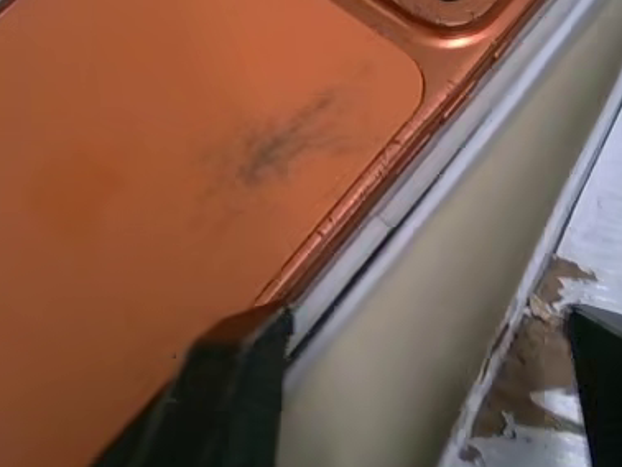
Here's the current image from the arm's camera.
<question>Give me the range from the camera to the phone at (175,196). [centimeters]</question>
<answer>11.3</answer>
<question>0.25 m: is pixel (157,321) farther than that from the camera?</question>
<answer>no</answer>
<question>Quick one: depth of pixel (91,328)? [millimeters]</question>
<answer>104</answer>
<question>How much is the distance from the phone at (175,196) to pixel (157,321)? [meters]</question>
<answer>0.022</answer>
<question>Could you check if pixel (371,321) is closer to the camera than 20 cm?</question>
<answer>yes</answer>
